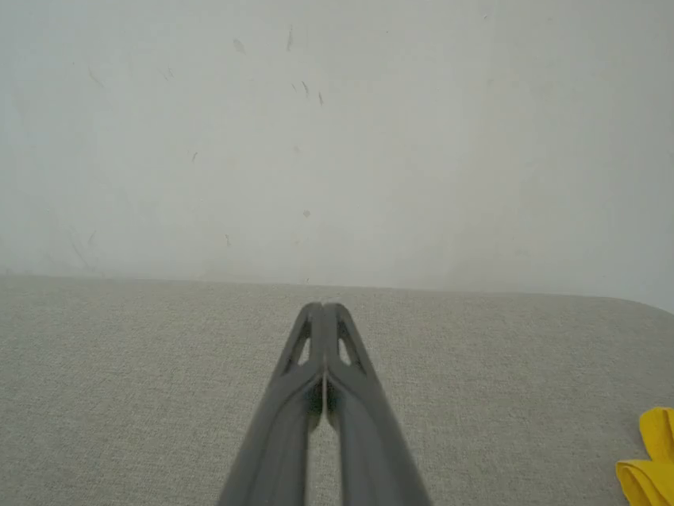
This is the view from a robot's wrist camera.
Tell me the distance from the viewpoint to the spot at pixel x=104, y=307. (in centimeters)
39.2 cm.
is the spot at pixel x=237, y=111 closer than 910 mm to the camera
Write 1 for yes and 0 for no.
1
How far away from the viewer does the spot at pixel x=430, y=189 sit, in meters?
0.533 m.
